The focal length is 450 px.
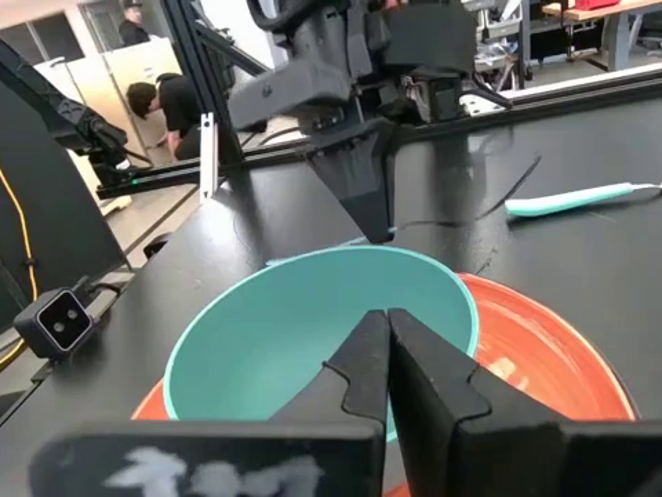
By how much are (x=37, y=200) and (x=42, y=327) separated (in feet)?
6.689

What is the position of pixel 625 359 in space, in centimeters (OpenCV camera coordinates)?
(16.9, 6.4, 24.9)

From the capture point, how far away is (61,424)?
320 mm

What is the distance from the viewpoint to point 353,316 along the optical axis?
0.904ft

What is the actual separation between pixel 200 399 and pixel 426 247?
0.829 feet

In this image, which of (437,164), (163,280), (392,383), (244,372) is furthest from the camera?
(437,164)

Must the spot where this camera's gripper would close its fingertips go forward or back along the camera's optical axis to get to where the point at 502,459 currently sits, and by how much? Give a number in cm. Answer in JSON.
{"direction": "back", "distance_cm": 6.5}

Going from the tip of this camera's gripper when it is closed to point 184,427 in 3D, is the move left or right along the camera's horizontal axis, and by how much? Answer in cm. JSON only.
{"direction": "left", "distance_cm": 2.5}

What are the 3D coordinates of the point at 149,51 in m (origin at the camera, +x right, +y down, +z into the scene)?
(-1.312, -1.424, 3.248)

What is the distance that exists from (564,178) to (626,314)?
0.724ft

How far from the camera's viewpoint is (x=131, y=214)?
3.238 metres

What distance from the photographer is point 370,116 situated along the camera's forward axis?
25.7 centimetres

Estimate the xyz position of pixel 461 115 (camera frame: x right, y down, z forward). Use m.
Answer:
(0.200, -0.204, 0.680)

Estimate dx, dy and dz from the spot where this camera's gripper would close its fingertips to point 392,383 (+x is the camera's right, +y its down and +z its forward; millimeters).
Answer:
(-1, 8, -20)

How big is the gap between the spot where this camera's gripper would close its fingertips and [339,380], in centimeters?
4.3

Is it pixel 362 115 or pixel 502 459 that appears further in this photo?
pixel 362 115

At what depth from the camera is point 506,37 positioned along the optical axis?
201.4 cm

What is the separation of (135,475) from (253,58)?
0.713m

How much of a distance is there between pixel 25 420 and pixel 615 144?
62.8 cm

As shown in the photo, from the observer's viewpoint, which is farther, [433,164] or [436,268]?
[433,164]

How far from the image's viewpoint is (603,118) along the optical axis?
58.0 centimetres

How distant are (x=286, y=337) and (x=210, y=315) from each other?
4.9 cm

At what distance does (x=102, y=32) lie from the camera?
3.919 meters

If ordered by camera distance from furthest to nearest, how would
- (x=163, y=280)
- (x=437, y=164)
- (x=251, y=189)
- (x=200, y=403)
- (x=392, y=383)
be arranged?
(x=251, y=189)
(x=437, y=164)
(x=163, y=280)
(x=200, y=403)
(x=392, y=383)

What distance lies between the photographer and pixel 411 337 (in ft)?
0.278

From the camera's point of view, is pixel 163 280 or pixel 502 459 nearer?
pixel 502 459

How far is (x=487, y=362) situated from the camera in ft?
0.852
